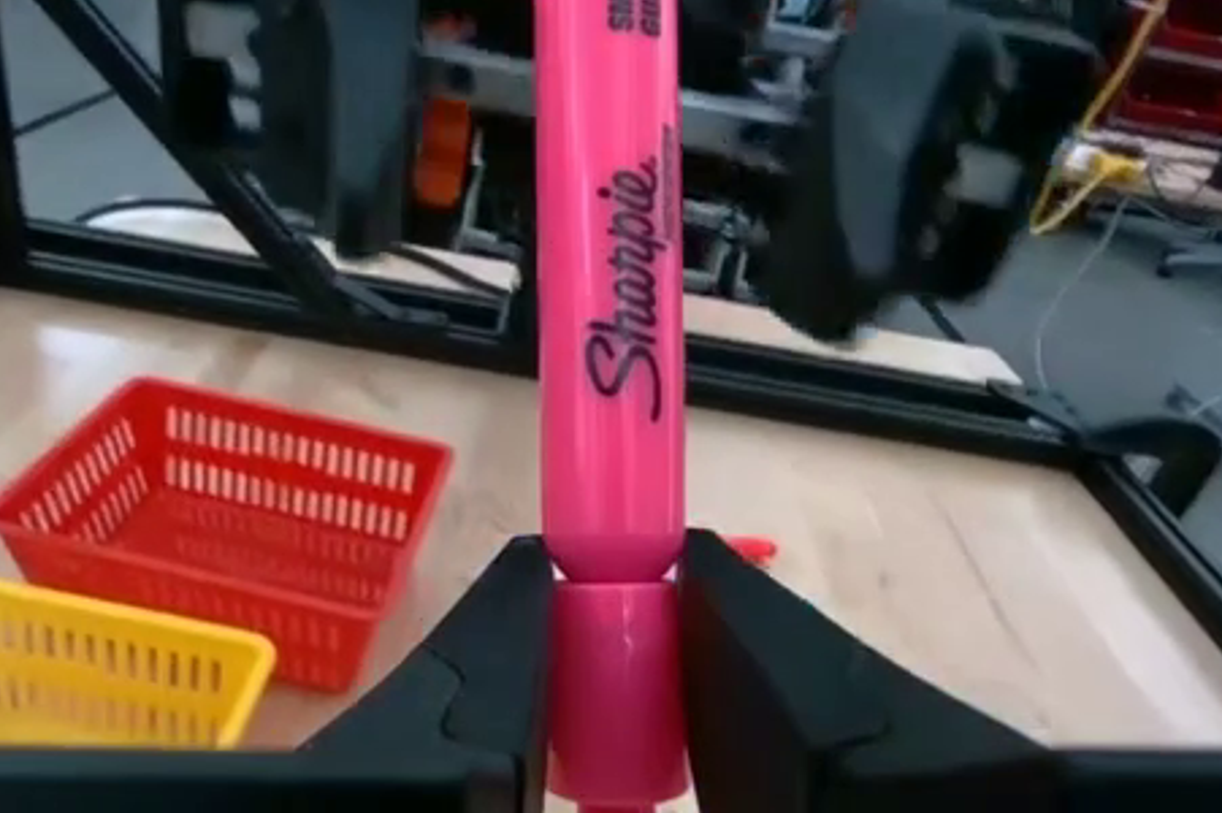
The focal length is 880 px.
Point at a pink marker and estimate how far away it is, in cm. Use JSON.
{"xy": [608, 153], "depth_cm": 10.1}
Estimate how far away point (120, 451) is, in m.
0.384
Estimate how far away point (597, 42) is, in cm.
10.2
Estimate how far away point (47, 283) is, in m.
0.560
